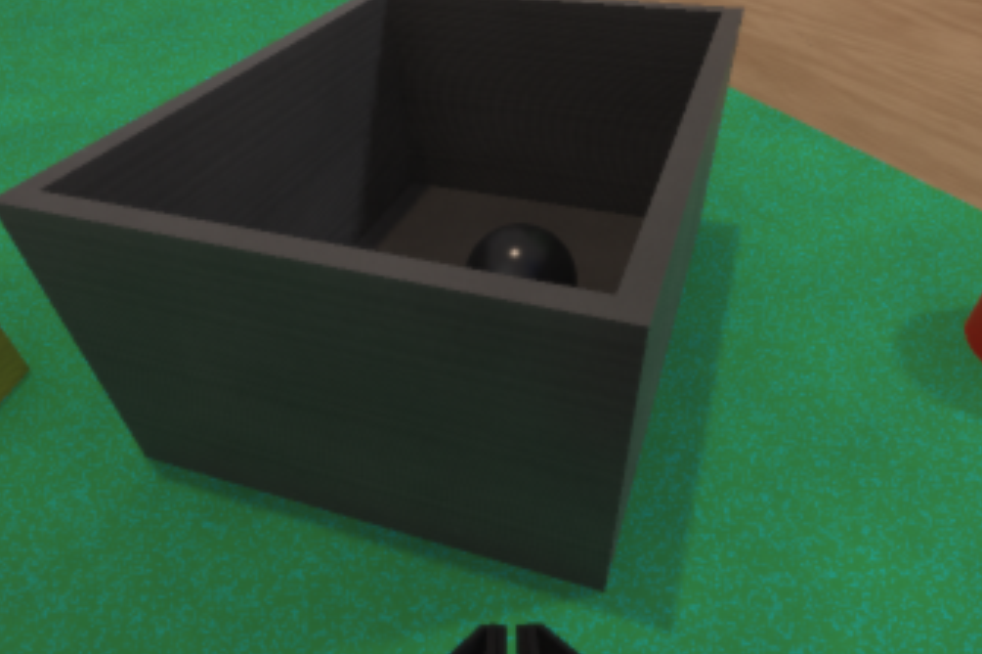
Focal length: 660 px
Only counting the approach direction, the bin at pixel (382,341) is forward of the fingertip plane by 0.011 metres.
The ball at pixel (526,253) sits 0.114 metres from the gripper's fingertips.
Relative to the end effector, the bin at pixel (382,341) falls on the left.
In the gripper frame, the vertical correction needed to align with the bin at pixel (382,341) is 0.055 metres up.
